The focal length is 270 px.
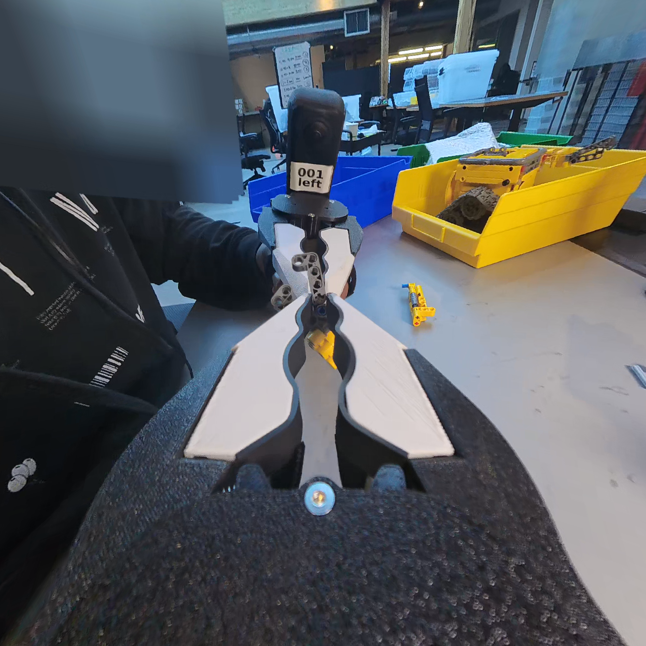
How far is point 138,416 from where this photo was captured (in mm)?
203

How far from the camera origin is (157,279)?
0.376 meters

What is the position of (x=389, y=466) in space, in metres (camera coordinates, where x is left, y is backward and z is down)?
(-0.015, -0.060, 0.032)

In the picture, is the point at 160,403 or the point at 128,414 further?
the point at 160,403

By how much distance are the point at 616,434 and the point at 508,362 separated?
82 mm

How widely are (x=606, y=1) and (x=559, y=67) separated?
646 mm

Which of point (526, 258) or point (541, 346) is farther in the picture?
point (526, 258)

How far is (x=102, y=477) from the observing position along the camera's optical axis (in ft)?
0.608

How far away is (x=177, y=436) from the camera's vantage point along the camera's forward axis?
0.067 m

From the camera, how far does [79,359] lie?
190 millimetres

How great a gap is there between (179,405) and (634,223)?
0.642m

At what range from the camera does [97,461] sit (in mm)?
186

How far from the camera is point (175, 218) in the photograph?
1.159 ft

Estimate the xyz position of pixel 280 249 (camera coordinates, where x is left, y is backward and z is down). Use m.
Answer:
(0.032, -0.203, -0.055)

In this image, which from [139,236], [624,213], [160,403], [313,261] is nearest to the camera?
[313,261]

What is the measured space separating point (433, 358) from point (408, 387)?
0.203 m

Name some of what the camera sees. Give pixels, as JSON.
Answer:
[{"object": "grey-and-yellow brick assembly", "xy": [316, 307]}]

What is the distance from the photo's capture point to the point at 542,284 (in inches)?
13.32
